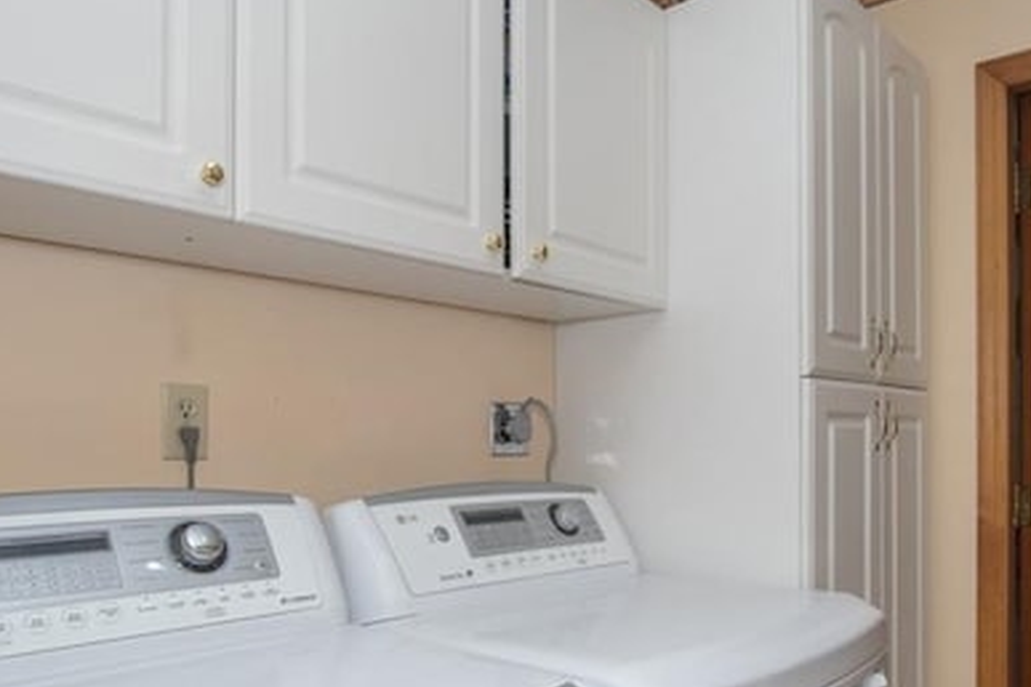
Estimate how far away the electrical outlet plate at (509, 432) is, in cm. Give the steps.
Edge pixels: (511, 401), (511, 457)
True span ≈ 12.0 cm
Span in pixels = 457 - 401 = 56 px
Focal length ≈ 850 px
Distance from the camera = focal length · true span / span in pixels = 850 · 12.0 / 56 = 182.1 cm
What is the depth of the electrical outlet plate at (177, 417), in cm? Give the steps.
Edge pixels: (183, 383), (182, 460)
True span ≈ 12.0 cm
Span in pixels = √((183 - 182)² + (460 - 383)²) = 77 px
Distance from the camera = focal length · true span / span in pixels = 850 · 12.0 / 77 = 132.5 cm
